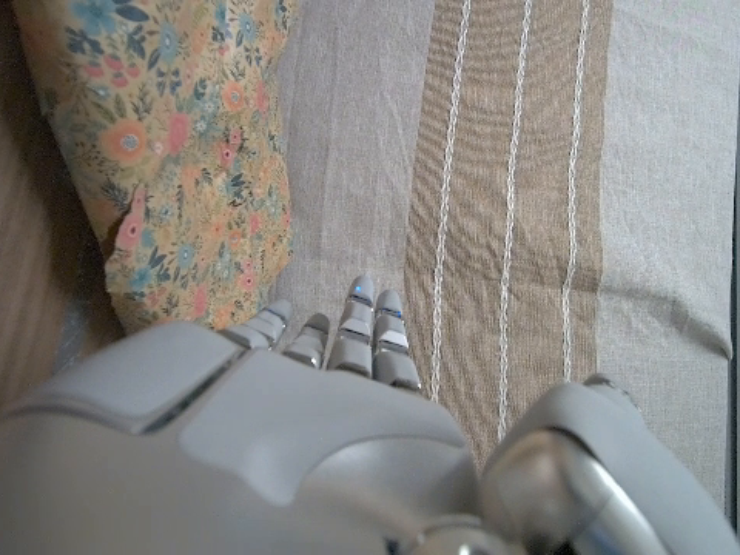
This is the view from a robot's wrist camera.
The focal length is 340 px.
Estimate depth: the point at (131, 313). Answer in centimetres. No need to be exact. 23 cm
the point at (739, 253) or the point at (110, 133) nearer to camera the point at (110, 133)
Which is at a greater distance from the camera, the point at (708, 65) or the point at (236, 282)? the point at (708, 65)
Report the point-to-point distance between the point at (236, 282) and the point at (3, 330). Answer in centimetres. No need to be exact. 17 cm
